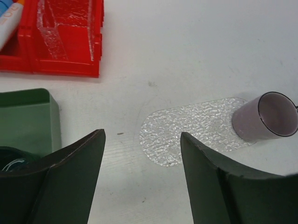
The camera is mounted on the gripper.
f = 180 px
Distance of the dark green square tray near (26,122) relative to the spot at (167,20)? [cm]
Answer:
39.9 centimetres
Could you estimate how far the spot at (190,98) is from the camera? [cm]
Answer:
41.3 centimetres
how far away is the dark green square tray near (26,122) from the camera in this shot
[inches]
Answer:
13.1 inches
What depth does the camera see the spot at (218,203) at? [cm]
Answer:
6.8 centimetres
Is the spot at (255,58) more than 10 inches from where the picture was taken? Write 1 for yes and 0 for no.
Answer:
1
